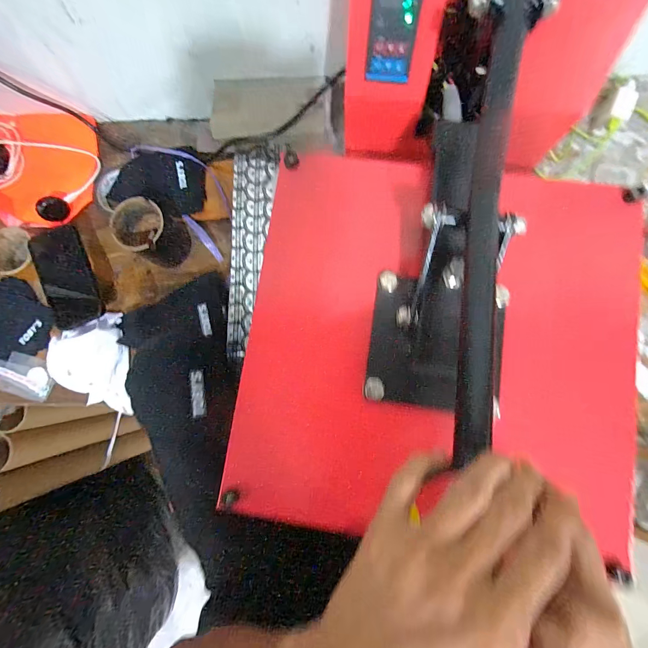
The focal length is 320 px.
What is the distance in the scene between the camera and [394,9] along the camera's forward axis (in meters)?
0.312

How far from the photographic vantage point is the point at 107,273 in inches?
23.63

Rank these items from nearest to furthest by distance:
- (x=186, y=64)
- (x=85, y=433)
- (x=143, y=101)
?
(x=186, y=64), (x=143, y=101), (x=85, y=433)

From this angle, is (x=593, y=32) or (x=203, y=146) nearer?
(x=593, y=32)

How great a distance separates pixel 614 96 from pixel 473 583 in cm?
68.9

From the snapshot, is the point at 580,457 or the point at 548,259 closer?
the point at 580,457

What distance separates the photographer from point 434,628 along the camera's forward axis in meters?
0.132

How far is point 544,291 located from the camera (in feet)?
1.302

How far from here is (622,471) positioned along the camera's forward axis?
303mm

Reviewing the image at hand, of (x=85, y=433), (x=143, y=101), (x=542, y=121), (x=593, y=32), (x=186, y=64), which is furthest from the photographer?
(x=85, y=433)

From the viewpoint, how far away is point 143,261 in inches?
22.83

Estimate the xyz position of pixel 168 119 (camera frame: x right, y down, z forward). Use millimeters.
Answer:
(-308, -404, 636)

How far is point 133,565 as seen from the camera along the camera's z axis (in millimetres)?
748

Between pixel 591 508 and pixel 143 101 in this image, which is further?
pixel 143 101

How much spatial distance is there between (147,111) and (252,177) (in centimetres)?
29.5

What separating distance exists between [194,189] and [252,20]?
26.9cm

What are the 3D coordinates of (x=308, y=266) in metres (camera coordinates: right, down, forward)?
(-0.017, -0.063, 0.354)

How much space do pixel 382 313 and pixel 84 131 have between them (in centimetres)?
83.7

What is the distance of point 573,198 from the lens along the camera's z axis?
1.227ft

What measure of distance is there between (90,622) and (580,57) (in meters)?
1.196

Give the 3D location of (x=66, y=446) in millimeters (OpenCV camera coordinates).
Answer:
(-683, 326, 855)

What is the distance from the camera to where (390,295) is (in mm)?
327

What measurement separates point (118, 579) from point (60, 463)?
343 mm
